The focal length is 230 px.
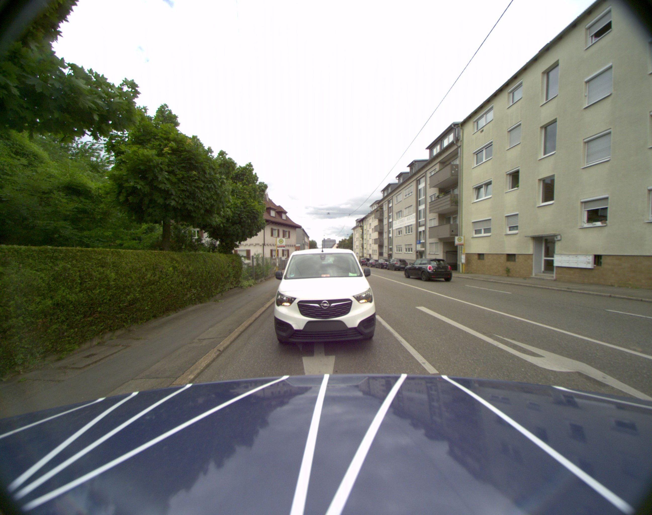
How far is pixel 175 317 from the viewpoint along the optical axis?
606 centimetres

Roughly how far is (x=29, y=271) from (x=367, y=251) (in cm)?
6191

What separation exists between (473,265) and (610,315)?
46.7ft

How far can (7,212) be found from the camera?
7066mm

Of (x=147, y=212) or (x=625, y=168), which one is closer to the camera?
(x=147, y=212)

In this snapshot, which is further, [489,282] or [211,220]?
[489,282]

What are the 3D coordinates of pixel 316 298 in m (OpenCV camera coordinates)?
(-0.18, 0.63, 3.72)

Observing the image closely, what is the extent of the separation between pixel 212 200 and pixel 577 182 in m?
16.7

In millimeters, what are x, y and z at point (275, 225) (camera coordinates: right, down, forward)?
(-7135, -4720, 31479)

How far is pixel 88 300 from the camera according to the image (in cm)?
361

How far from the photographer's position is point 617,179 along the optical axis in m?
9.94

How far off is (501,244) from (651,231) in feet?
24.3

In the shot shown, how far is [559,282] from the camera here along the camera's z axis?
491 inches

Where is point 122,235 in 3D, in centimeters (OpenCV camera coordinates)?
(-783, -93, 875)

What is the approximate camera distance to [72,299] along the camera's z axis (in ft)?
11.1

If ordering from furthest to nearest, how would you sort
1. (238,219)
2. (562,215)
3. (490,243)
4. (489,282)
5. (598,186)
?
(490,243), (489,282), (562,215), (598,186), (238,219)

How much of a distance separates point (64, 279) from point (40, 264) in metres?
0.31

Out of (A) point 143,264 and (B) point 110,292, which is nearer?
(B) point 110,292

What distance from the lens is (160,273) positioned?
205 inches

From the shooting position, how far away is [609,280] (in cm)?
1032

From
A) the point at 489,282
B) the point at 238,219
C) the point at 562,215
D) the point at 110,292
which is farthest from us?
the point at 489,282

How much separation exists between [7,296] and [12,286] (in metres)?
0.13

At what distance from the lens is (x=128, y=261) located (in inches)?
179
